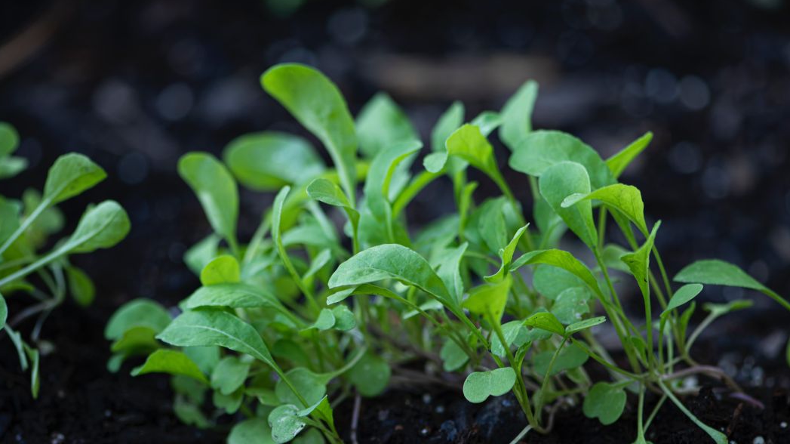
- the green leaf at pixel (318, 112) tip-to-tip length: 1.2 inches
- the green leaf at pixel (318, 112) width (real): 0.4 inches
- depth reading for the green leaf at pixel (318, 112): 11.2 inches
